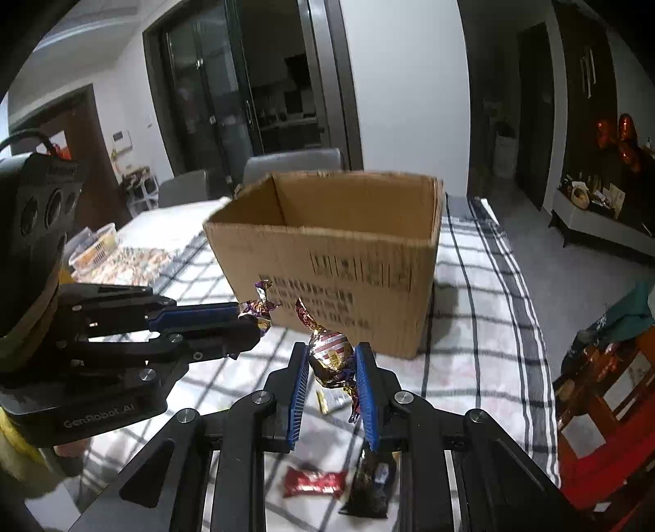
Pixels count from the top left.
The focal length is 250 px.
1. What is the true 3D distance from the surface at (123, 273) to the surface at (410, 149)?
1359 mm
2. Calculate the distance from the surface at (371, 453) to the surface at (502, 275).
317 mm
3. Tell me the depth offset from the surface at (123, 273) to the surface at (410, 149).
630 mm
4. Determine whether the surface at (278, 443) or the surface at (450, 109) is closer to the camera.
The surface at (278, 443)
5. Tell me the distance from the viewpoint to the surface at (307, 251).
200 mm
